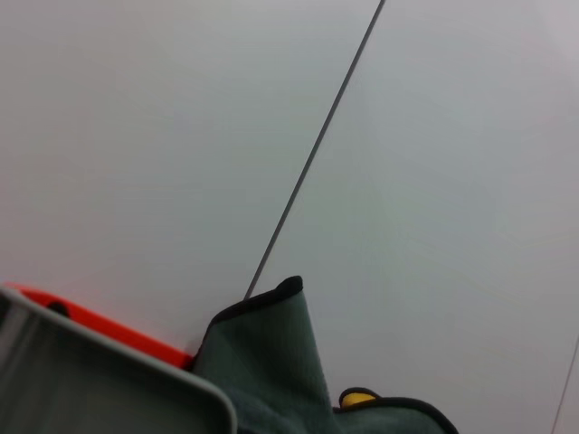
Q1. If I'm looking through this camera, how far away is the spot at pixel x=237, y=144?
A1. It's roughly 45.9 centimetres from the lens.

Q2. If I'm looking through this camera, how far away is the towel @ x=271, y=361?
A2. It's roughly 40.8 centimetres from the lens.

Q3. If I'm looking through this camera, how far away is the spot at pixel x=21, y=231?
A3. It's roughly 38.4 centimetres from the lens.

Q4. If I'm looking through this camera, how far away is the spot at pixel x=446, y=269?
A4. It's roughly 53.5 centimetres from the lens.

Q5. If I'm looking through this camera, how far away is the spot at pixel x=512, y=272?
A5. It's roughly 57.1 centimetres from the lens.

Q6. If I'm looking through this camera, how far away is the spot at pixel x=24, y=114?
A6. It's roughly 39.5 centimetres from the lens.

